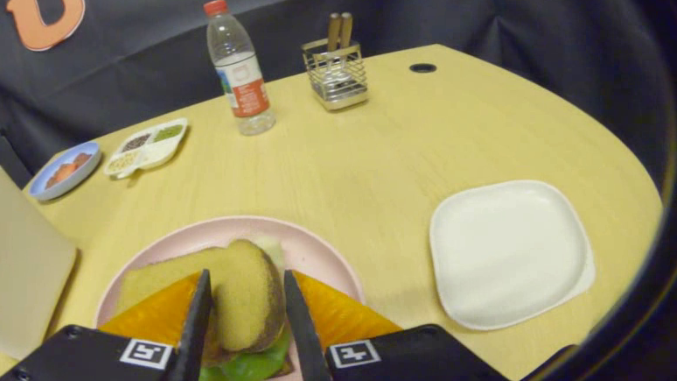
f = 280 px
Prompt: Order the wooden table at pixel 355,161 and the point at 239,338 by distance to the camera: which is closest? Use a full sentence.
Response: Of the wooden table at pixel 355,161 and the point at 239,338, the lower depth value goes to the point at 239,338.

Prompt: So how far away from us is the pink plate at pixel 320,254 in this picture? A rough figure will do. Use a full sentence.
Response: Seen from the camera, the pink plate at pixel 320,254 lies at a depth of 21 cm.

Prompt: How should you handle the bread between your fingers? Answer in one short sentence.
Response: Grip it gently so it doesn't get squashed.

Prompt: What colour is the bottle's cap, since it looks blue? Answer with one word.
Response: Red

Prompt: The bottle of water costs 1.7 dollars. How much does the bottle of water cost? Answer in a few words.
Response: 1.7 dollars

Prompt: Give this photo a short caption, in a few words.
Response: Gripper reaching for a sandwich

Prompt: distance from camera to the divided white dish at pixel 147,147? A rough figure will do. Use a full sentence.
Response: Measured from the camera, the divided white dish at pixel 147,147 is 41 cm away.

